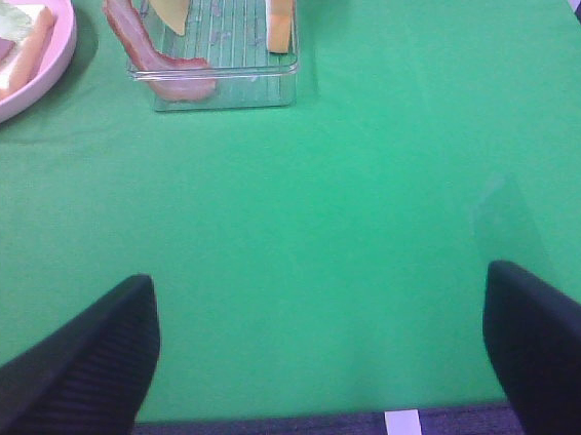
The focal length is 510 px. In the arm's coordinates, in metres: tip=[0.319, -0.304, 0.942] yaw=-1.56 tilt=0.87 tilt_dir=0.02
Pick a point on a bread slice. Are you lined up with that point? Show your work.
Bread slice: at (17, 68)
Spot straight below the gripper: (307, 395)
Error right in the picture ≈ -0.244 m
Error up in the picture ≈ 0.258 m
Picture right, in the arm's axes = (cos(yaw), sin(yaw)) = (cos(-1.56), sin(-1.56)) = (0.011, -1.000)
Picture up, in the arm's axes = (-sin(yaw), cos(yaw)) = (1.000, 0.011)
Move = error right * picture right + error up * picture up = -0.244 * (0.011, -1.000) + 0.258 * (1.000, 0.011) = (0.255, 0.247) m
Target = tip + move = (0.319, -0.304) + (0.255, 0.247) = (0.574, -0.057) m
Length of the move = sqrt(0.255^2 + 0.247^2) = 0.355 m
Lined up (within 0.02 m)? 0.355 >= 0.02, so no
